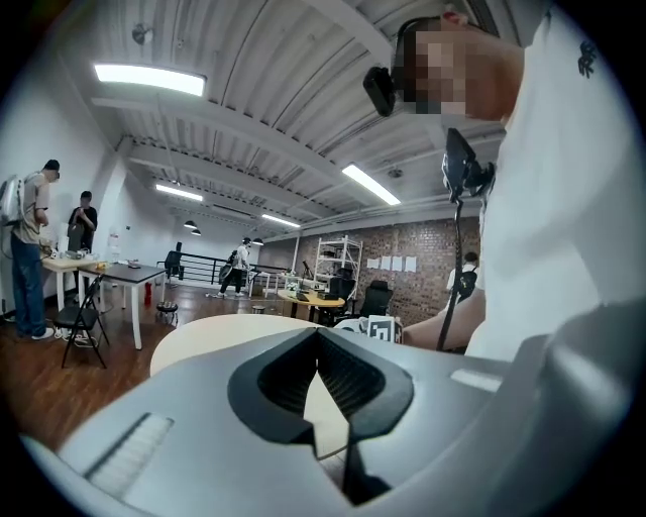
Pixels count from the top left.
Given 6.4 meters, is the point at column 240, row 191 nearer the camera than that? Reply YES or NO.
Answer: YES
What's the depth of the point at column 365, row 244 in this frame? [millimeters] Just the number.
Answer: 2796
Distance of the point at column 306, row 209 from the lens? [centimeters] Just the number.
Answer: 301.5
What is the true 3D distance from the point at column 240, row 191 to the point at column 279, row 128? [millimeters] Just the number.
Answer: 1983
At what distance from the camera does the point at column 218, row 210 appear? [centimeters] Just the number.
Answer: 328.0
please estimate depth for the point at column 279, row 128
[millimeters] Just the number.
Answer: 1300
